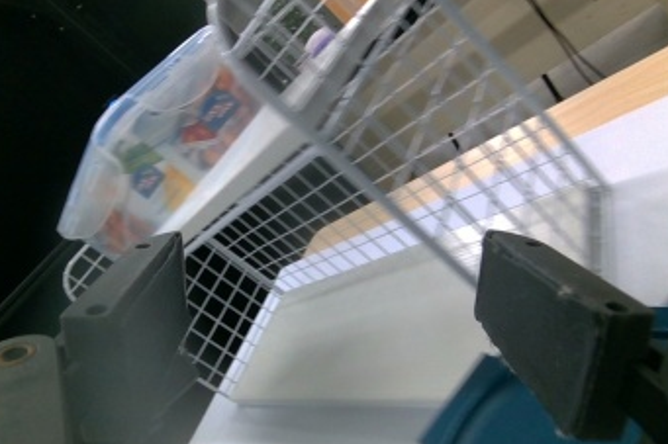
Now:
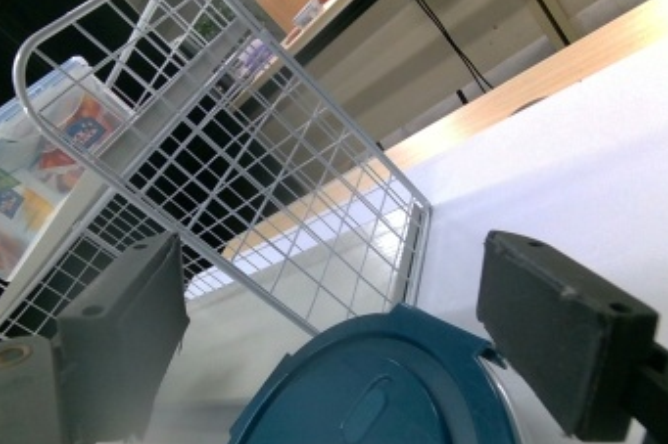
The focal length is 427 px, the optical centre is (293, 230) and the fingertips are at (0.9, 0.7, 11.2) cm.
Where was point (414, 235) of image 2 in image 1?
[592, 218]
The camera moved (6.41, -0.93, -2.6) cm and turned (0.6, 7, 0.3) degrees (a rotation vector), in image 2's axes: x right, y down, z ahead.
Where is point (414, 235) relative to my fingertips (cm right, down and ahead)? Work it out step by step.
Match in image 1: (592, 218)
Lens distortion: small
Corrected for the turn = (592, 218) rotated by (-0.6, -7, -0.3) degrees = (520, 222)
Shift in x = 520 - 414 = 106 px
Pixels from centre = 520 - 293 = 227 px
Depth = (focal length * move right - pixels from centre * move ahead) / shift = (427 * 6.41 - 227 * (-2.6)) / 106 = (2737.07 - (-590.2)) / 106 = 3327.27 / 106 = 31.4 cm
Right of the camera = (x - centre x) * depth / focal length = (414 - 293) * 31.4 / 427 = 8.9 cm
Down from the camera = (y - centre y) * depth / focal length = (235 - 230) * 31.4 / 427 = 0.4 cm
From the fingertips = (right, down, depth) - fingertips = (8.9, 0.4, 31.4) - (0.9, 0.7, 11.2) = (8.0, -0.3, 20.2) cm
If I closed now, would that point be between the fingertips? no
